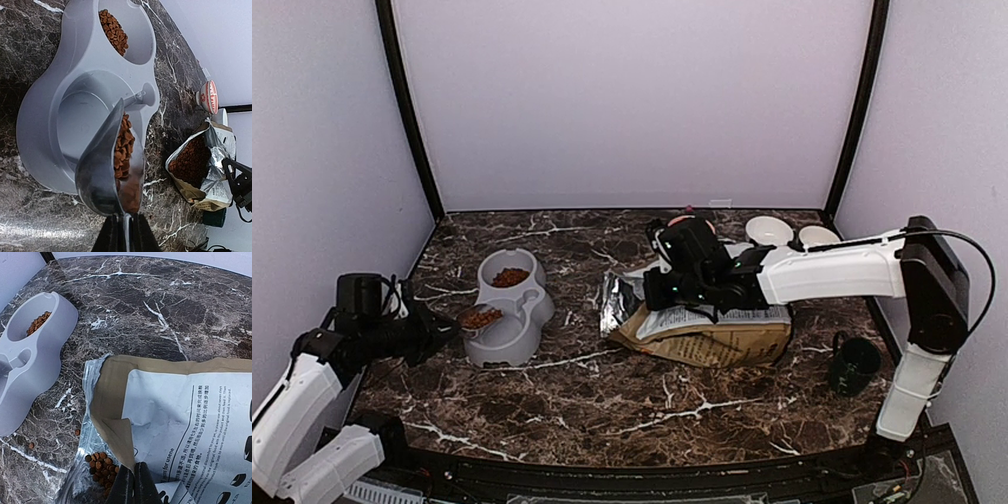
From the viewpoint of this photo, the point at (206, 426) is 5 inches away.
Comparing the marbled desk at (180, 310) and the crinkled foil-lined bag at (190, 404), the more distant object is the marbled desk.
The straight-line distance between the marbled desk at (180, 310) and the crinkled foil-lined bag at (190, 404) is 8 inches.
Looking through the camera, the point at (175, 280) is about 13 inches away.
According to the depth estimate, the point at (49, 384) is 11 inches from the camera.
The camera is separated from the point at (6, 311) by 18 inches.
